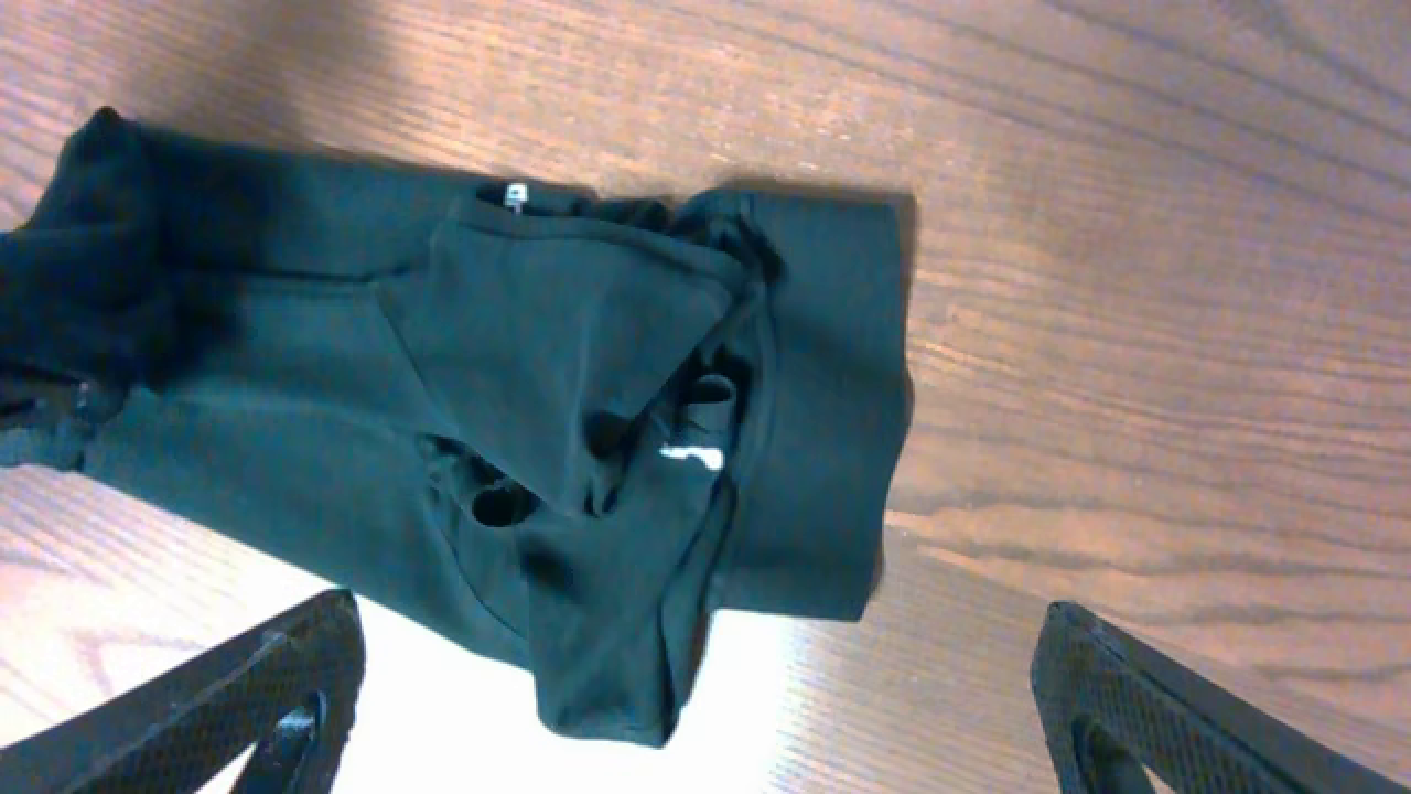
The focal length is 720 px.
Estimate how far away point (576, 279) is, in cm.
29.9
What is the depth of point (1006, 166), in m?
0.31
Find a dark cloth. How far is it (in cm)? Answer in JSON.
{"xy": [541, 411], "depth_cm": 29.3}
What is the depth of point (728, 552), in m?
0.32
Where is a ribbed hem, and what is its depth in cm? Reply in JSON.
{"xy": [805, 532], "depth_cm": 31.6}
